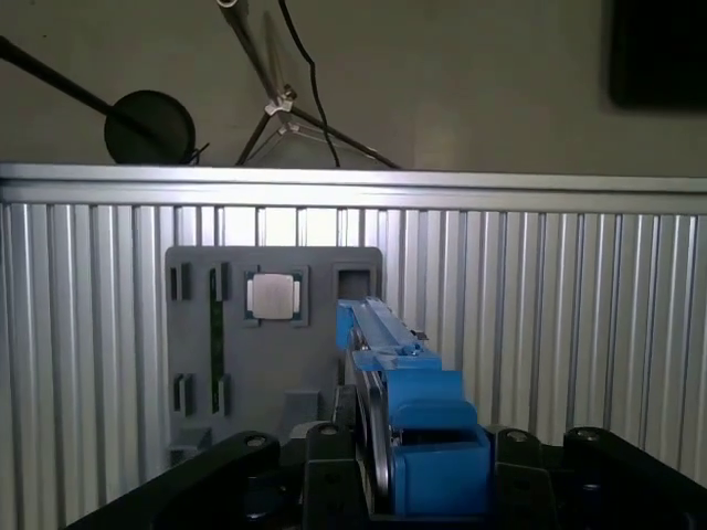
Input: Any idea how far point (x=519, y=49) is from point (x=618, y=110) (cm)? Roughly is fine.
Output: 35
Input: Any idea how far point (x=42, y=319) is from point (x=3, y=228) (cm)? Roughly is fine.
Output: 9
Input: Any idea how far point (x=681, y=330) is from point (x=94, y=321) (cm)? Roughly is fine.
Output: 60
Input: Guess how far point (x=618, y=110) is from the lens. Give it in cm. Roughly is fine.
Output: 127
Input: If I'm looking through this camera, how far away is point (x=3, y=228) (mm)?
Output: 411
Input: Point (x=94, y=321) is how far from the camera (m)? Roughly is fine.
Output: 0.42
